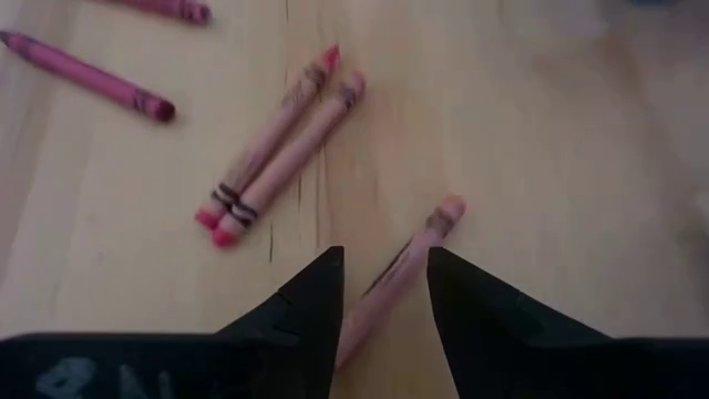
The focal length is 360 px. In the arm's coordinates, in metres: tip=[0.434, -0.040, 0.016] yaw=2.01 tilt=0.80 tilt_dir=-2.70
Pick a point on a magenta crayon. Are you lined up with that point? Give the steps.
Magenta crayon: at (249, 162)
Spot straight below the gripper: (386, 277)
Error right in the picture ≈ -0.049 m
Error up in the picture ≈ 0.041 m
Picture right, in the arm's axes = (cos(yaw), sin(yaw)) = (cos(2.01), sin(2.01)) = (-0.425, 0.905)
Picture up, in the arm's axes = (-sin(yaw), cos(yaw)) = (-0.905, -0.425)
Move = error right × picture right + error up × picture up = -0.049 × (-0.425, 0.905) + 0.041 × (-0.905, -0.425) = (-0.016, -0.062) m
Target = tip + move = (0.434, -0.040) + (-0.016, -0.062) = (0.418, -0.102) m
Distance to move = √((-0.016)² + (-0.062)²) = 0.064 m
Lined up (within 0.02 m)? 0.064 ≥ 0.02, so no
